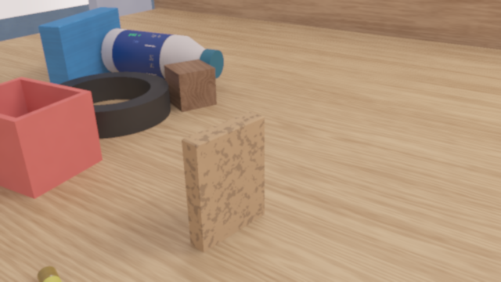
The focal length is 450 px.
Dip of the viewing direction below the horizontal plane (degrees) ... 26 deg
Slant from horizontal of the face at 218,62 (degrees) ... 90 deg
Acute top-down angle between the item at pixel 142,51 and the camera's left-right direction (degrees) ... 26 deg
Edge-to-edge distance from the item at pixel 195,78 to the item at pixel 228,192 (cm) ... 17.1 cm
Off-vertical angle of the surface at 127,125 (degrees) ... 0 deg
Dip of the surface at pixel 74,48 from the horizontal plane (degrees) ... 90 deg
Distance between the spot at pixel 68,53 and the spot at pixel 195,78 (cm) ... 14.4 cm
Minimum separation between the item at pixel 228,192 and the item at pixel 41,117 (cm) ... 11.7 cm
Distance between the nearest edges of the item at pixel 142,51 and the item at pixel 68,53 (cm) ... 0.5 cm
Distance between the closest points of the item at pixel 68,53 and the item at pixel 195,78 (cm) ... 10.5 cm
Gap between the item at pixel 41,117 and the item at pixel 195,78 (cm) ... 10.4 cm
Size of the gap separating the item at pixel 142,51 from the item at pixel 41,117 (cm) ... 15.0 cm
